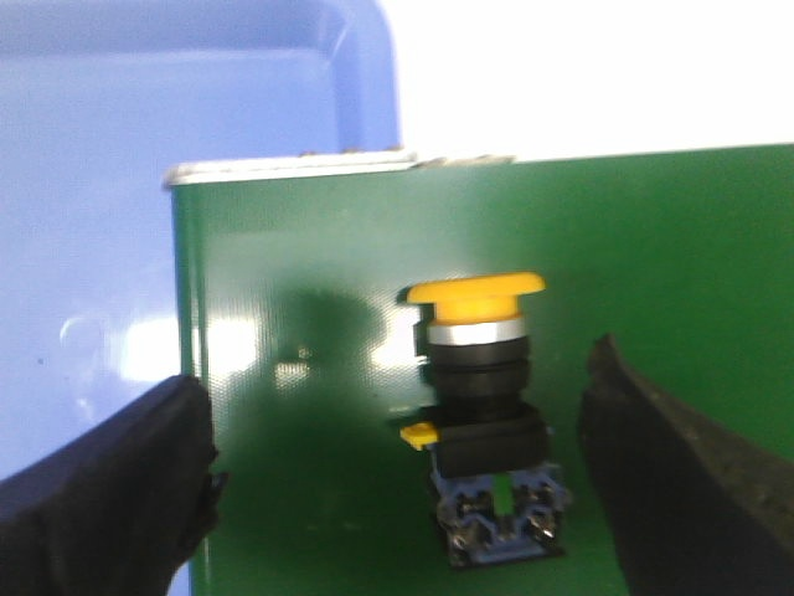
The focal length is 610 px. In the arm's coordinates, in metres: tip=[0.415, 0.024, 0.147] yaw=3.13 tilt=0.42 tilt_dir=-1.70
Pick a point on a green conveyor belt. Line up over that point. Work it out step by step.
Green conveyor belt: at (309, 497)
Spot straight below the gripper: (379, 402)
Offset right in the picture ≈ -0.019 m
Offset up in the picture ≈ -0.026 m
Picture right, in the arm's axes = (cos(yaw), sin(yaw)) = (cos(3.13), sin(3.13)) = (-1.000, 0.012)
Picture up, in the arm's axes = (-sin(yaw), cos(yaw)) = (-0.012, -1.000)
Move = offset right · picture right + offset up · picture up = -0.019 · (-1.000, 0.012) + (-0.026) · (-0.012, -1.000) = (0.019, 0.026) m
Target = tip + move = (0.415, 0.024) + (0.019, 0.026) = (0.434, 0.050) m
Length of the move = √(0.019² + 0.026²) = 0.032 m
Already lined up (within 0.02 m)? 0.032 ≥ 0.02, so no
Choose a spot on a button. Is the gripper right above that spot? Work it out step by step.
Button: at (478, 373)
Spot straight below the gripper: (379, 402)
Offset right in the picture ≈ 0.024 m
Offset up in the picture ≈ 0.011 m
Picture right, in the arm's axes = (cos(yaw), sin(yaw)) = (cos(3.13), sin(3.13)) = (-1.000, 0.012)
Picture up, in the arm's axes = (-sin(yaw), cos(yaw)) = (-0.012, -1.000)
Move = offset right · picture right + offset up · picture up = 0.024 · (-1.000, 0.012) + 0.011 · (-0.012, -1.000) = (-0.024, -0.011) m
Target = tip + move = (0.415, 0.024) + (-0.024, -0.011) = (0.391, 0.013) m
Length of the move = √((-0.024)² + (-0.011)²) = 0.026 m
Lined up (within 0.02 m)? 0.026 ≥ 0.02, so no
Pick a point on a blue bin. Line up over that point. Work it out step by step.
Blue bin: at (88, 185)
Spot straight below the gripper: (379, 402)
Offset right in the picture ≈ -0.112 m
Offset up in the picture ≈ 0.071 m
Picture right, in the arm's axes = (cos(yaw), sin(yaw)) = (cos(3.13), sin(3.13)) = (-1.000, 0.012)
Picture up, in the arm's axes = (-sin(yaw), cos(yaw)) = (-0.012, -1.000)
Move = offset right · picture right + offset up · picture up = -0.112 · (-1.000, 0.012) + 0.071 · (-0.012, -1.000) = (0.111, -0.072) m
Target = tip + move = (0.415, 0.024) + (0.111, -0.072) = (0.526, -0.048) m
Length of the move = √(0.111² + (-0.072)²) = 0.132 m
Already lined up (within 0.02 m)? 0.132 ≥ 0.02, so no
